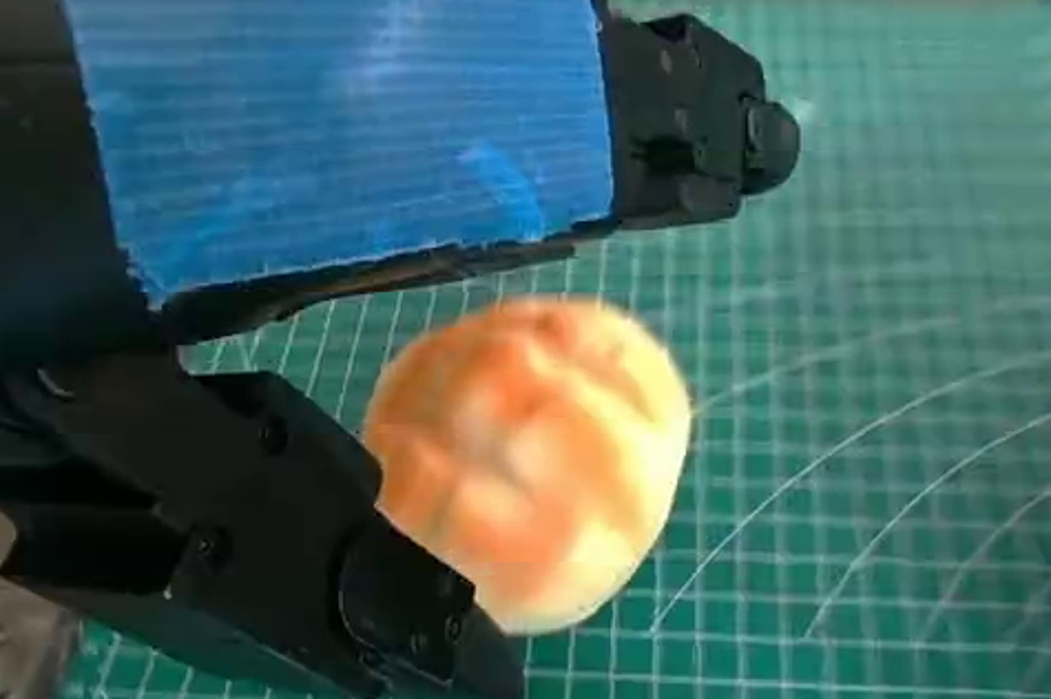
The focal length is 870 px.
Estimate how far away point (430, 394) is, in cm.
17.6
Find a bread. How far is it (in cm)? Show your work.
Location: (525, 430)
Edge pixels: (425, 335), (648, 549)
Apparent size = sqrt((648 - 425)^2 + (549 - 335)^2) = 309 px
Real size ≈ 6.6 cm
Depth = focal length * real size / apparent size = 870 * 6.6 / 309 = 18.6 cm
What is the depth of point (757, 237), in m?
0.256
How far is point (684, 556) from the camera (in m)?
0.207
